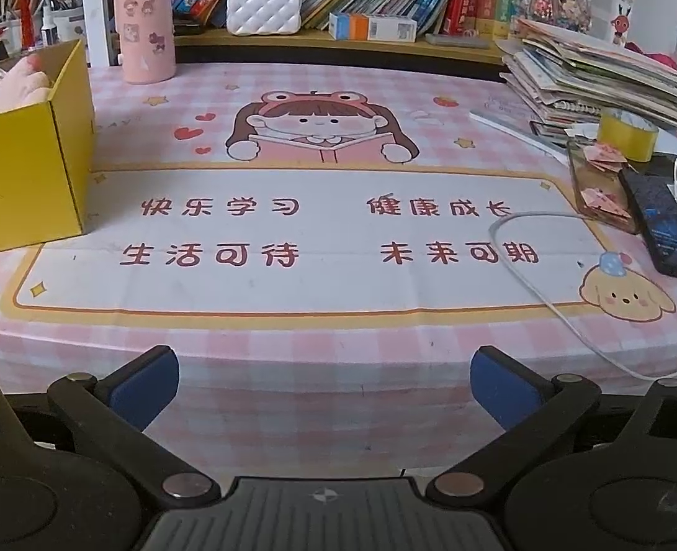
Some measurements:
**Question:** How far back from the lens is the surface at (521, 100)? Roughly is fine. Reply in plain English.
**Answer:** From the look of it, the surface at (521, 100) is 694 mm from the camera.

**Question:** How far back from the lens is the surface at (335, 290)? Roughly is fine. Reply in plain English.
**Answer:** From the look of it, the surface at (335, 290) is 328 mm from the camera.

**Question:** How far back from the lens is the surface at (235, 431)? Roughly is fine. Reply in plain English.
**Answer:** From the look of it, the surface at (235, 431) is 307 mm from the camera.

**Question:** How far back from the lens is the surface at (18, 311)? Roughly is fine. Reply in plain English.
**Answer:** From the look of it, the surface at (18, 311) is 277 mm from the camera.

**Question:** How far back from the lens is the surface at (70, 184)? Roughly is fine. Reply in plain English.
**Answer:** From the look of it, the surface at (70, 184) is 314 mm from the camera.

